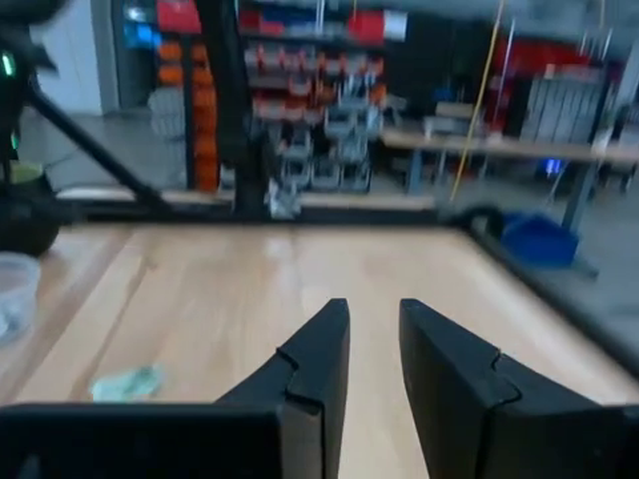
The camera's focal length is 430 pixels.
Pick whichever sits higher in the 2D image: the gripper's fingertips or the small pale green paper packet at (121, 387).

the gripper's fingertips

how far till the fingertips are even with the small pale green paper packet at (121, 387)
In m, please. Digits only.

0.185

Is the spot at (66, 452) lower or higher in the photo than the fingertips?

lower

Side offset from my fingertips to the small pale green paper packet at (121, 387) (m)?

left: 0.178

